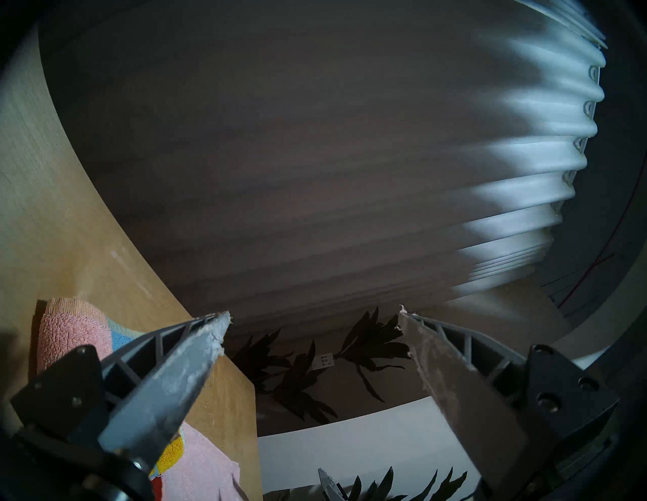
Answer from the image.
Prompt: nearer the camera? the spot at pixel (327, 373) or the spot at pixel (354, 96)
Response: The spot at pixel (354, 96).

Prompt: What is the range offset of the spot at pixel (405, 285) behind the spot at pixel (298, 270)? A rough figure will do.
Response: Approx. 0.3 m.

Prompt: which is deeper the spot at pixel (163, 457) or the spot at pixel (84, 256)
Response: The spot at pixel (84, 256).

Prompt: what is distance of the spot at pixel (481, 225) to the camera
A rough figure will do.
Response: Approx. 1.3 m.

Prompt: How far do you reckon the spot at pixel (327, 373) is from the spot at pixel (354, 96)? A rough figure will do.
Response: Approx. 1.4 m.

